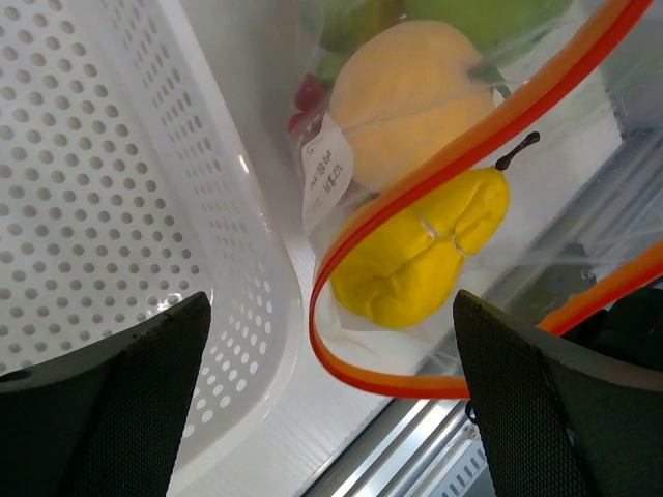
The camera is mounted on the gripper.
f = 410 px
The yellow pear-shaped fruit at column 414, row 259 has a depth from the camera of 17.3cm.
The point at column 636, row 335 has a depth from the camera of 30.8cm.
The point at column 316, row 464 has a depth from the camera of 33.1cm.
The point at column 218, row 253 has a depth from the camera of 26.6cm.
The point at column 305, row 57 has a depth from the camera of 28.9cm.
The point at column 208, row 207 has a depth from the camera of 24.5cm.
